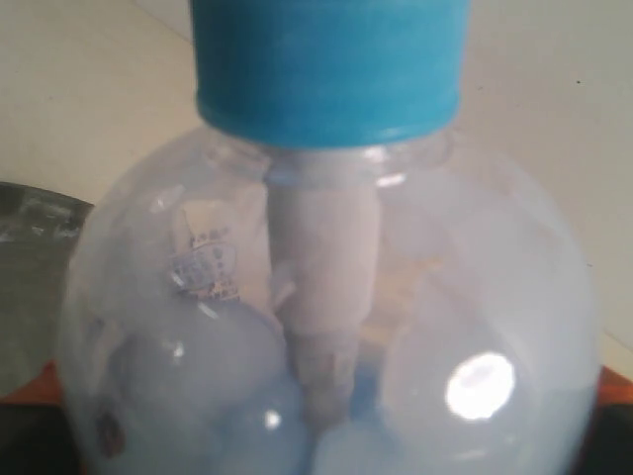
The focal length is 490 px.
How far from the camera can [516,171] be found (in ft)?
1.393

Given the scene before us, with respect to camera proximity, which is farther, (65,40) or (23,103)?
(65,40)

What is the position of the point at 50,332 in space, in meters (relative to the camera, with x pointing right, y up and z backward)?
(-0.134, -0.058, -0.250)

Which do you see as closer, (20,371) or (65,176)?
(20,371)

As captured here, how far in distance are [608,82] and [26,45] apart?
51.8 cm

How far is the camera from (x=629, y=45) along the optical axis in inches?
13.72

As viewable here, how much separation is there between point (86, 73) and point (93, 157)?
14.4 cm

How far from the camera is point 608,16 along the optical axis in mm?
350

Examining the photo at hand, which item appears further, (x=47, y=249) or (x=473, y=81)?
(x=473, y=81)

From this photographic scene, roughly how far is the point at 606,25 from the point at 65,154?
0.410 metres

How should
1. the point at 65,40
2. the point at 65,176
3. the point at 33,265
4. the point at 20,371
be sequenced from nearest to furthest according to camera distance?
1. the point at 20,371
2. the point at 33,265
3. the point at 65,176
4. the point at 65,40

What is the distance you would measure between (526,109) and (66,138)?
37.2 cm

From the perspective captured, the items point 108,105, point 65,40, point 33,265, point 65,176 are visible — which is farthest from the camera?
point 65,40

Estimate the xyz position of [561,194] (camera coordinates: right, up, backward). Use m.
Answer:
(0.205, 0.021, -0.409)

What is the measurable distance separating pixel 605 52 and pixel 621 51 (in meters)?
0.010

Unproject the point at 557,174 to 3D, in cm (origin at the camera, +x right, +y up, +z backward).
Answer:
(20.0, 3.7, -40.6)

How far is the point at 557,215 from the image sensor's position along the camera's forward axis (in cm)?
40.8

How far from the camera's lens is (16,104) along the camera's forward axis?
1.317 feet

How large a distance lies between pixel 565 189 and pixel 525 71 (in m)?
0.102

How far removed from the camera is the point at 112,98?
0.463m

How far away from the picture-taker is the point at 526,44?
1.271 feet

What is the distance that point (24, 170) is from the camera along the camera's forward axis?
34.5cm

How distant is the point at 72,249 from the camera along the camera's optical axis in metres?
0.296
